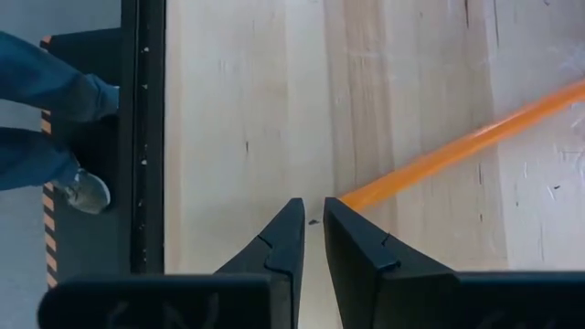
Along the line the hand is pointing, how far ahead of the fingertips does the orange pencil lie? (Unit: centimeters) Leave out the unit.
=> 2.9
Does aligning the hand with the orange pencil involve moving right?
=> yes
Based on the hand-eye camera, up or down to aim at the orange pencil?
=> up
